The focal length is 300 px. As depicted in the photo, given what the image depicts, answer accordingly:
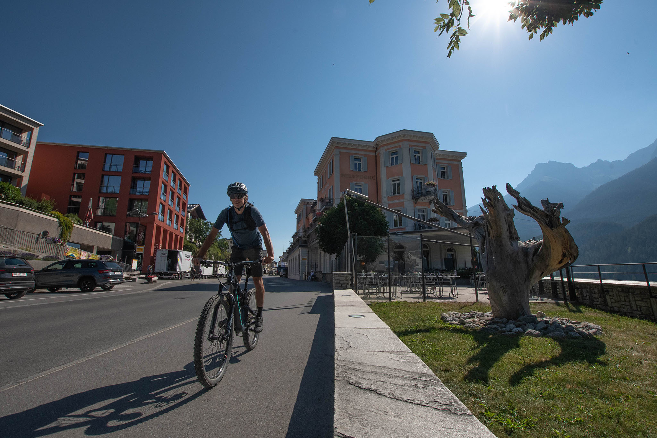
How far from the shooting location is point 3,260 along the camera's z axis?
33.1ft

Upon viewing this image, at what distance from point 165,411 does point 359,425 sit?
5.40 ft

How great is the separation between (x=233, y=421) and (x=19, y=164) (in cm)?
4614

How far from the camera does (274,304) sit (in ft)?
33.8

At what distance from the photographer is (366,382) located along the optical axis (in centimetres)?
201

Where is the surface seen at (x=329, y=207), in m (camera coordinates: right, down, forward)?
(0.15, -1.18, 31.66)

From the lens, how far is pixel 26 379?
2.86 metres

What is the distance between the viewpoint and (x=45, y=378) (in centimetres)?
292

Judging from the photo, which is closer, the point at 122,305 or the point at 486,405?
the point at 486,405

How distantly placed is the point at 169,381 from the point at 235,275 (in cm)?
121

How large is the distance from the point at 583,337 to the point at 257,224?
5.02 m

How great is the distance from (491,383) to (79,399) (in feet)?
11.3

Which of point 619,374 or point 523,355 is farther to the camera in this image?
point 523,355

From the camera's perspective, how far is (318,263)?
123 feet

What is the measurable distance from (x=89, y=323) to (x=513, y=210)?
853cm

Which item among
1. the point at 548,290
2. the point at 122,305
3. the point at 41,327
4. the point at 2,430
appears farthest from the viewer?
the point at 548,290

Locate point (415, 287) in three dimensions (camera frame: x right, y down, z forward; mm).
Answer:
(3884, 3073, 13438)

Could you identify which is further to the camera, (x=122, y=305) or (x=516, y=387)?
(x=122, y=305)

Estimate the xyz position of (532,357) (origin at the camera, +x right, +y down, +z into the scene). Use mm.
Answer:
(2297, 1558, 3383)

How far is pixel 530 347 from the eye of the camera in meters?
3.84

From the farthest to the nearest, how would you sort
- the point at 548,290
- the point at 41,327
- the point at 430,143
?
the point at 430,143, the point at 548,290, the point at 41,327

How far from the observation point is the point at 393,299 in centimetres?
1122

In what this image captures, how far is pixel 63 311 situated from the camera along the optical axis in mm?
7387
